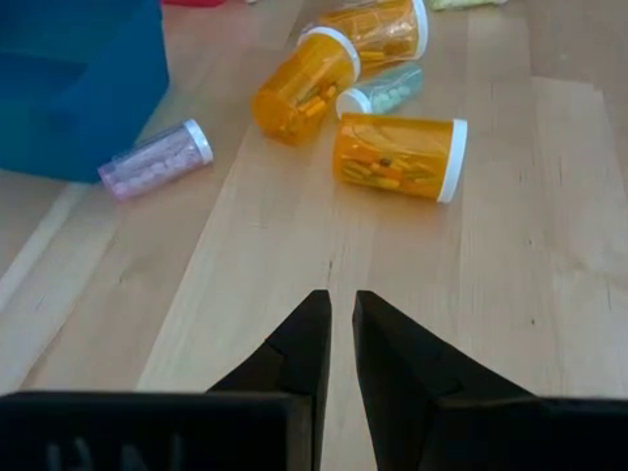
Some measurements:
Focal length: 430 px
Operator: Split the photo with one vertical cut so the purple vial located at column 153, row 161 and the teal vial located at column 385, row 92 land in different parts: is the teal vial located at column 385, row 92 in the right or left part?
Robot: Right.
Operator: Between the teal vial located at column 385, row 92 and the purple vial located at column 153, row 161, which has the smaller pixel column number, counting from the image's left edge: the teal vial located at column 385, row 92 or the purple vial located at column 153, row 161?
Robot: The purple vial.
